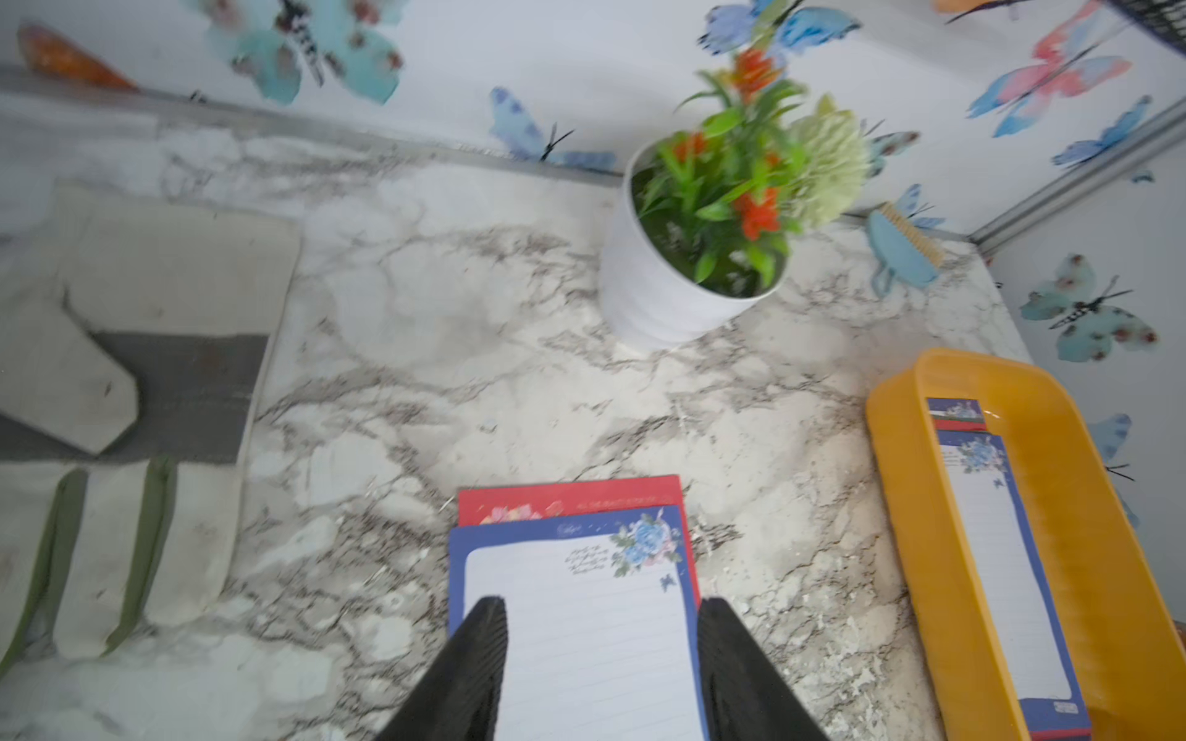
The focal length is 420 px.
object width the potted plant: 17.0 cm
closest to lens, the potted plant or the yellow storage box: The potted plant
